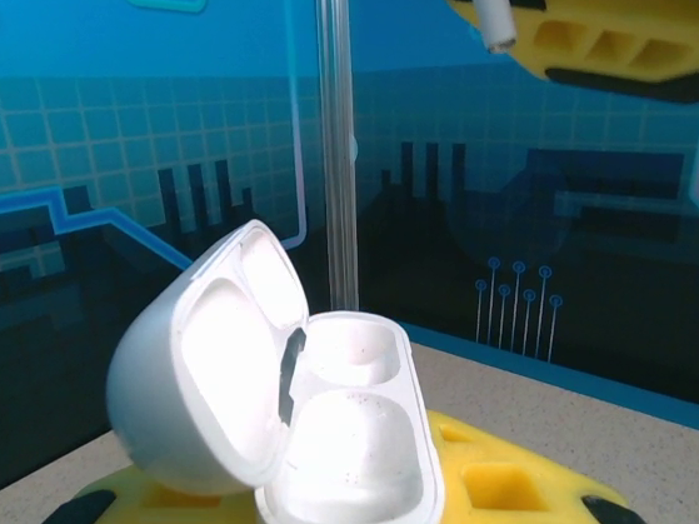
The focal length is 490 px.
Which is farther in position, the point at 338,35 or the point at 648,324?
the point at 338,35

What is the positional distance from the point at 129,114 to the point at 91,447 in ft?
1.266

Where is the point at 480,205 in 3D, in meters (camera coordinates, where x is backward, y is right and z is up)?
(-0.708, 0.189, 0.081)

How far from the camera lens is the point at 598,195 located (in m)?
0.610

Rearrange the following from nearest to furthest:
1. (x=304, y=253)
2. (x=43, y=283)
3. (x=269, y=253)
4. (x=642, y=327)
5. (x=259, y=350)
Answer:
(x=259, y=350), (x=269, y=253), (x=43, y=283), (x=642, y=327), (x=304, y=253)

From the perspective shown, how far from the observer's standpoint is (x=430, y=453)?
0.061 m

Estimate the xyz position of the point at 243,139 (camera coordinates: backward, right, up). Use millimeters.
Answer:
(-683, -150, 173)

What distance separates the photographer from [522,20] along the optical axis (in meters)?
0.106

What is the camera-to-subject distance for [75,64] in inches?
19.54

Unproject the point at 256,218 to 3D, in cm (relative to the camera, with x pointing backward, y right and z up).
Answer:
(-72.7, -13.9, 6.5)

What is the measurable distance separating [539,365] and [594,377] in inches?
2.81

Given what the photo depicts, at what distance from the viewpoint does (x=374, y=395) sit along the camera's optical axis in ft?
0.241

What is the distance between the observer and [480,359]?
0.730m

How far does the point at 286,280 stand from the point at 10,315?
51.6 cm

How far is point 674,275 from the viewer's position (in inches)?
22.89

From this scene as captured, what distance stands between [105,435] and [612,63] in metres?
0.629

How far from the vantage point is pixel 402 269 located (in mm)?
827

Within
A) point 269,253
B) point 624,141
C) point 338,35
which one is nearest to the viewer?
point 269,253

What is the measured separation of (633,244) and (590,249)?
0.049 m

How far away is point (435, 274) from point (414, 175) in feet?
0.528

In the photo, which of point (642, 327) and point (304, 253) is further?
point (304, 253)

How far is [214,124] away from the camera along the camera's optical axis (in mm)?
642

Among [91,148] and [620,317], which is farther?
[620,317]
